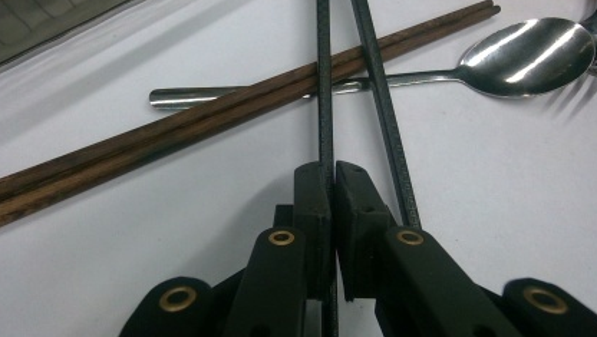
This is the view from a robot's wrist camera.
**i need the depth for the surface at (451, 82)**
0.142 m.

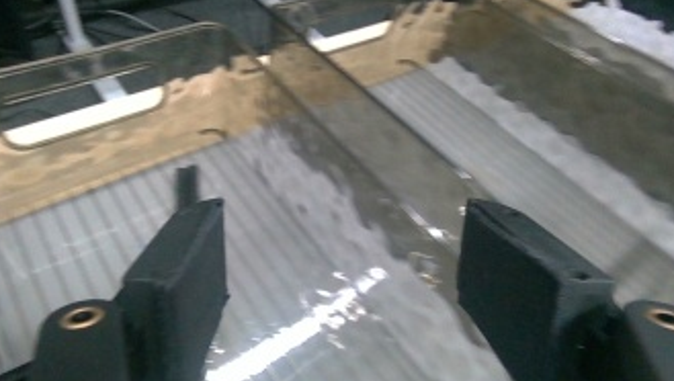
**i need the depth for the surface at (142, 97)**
0.242 m.

